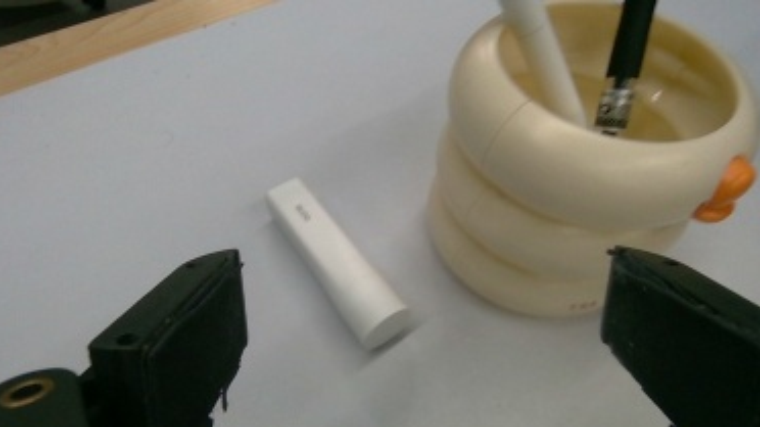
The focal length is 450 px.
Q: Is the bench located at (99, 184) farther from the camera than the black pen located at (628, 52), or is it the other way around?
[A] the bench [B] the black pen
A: A
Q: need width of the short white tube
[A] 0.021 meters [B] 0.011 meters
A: A
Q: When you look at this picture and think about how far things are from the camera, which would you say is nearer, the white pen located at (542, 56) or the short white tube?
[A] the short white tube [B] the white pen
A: B
